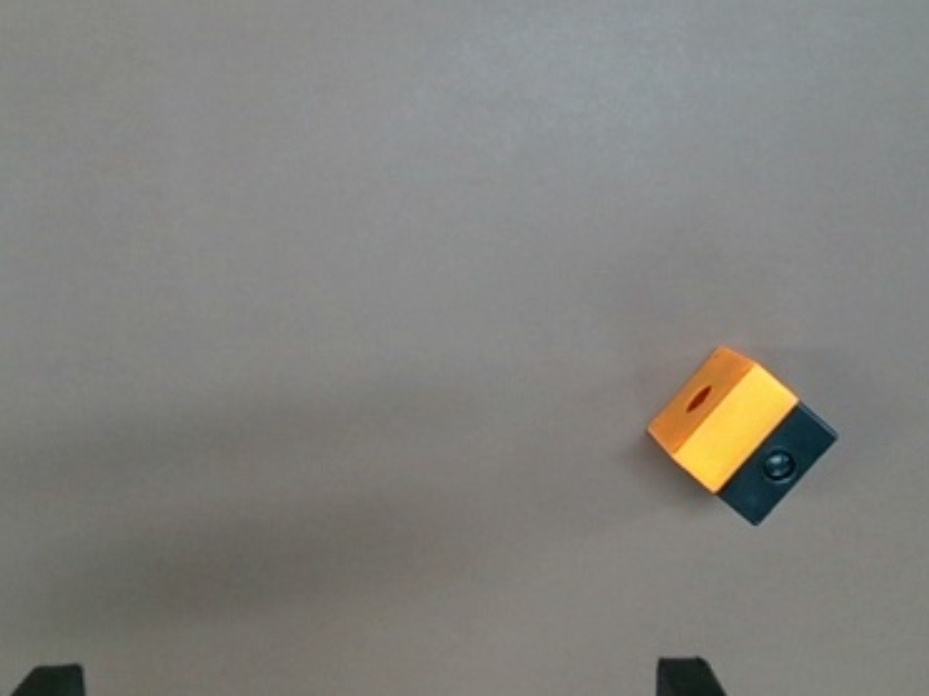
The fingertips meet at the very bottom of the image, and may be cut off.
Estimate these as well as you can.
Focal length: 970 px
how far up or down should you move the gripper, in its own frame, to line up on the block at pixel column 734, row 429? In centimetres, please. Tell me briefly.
Move 4.4 cm down.
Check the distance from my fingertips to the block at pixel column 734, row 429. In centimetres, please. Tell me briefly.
About 41.7 cm from the block at pixel column 734, row 429.
